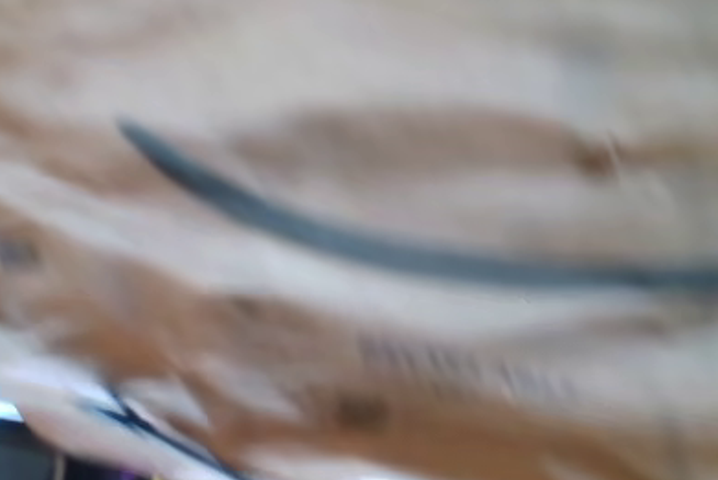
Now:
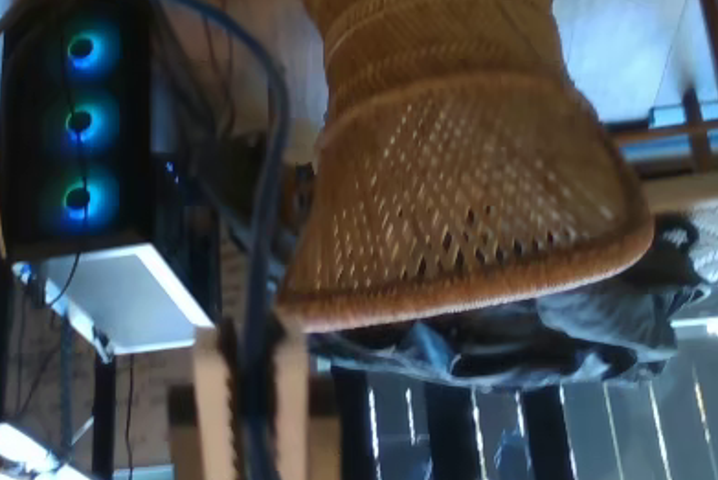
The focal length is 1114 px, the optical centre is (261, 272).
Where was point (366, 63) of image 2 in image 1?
hidden
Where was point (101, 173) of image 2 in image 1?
hidden
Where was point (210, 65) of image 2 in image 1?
hidden
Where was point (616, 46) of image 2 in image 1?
hidden
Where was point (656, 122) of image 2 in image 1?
out of view
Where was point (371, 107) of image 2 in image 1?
out of view
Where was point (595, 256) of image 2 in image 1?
out of view
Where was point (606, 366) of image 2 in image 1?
out of view
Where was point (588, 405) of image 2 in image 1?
out of view
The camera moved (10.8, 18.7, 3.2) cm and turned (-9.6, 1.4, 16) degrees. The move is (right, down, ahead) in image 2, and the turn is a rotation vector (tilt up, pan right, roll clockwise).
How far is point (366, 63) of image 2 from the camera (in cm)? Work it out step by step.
Match in image 1: hidden, so can't triangulate
Depth: about 153.5 cm
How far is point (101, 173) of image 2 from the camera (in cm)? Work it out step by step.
Match in image 1: hidden, so can't triangulate
Depth: about 167.9 cm
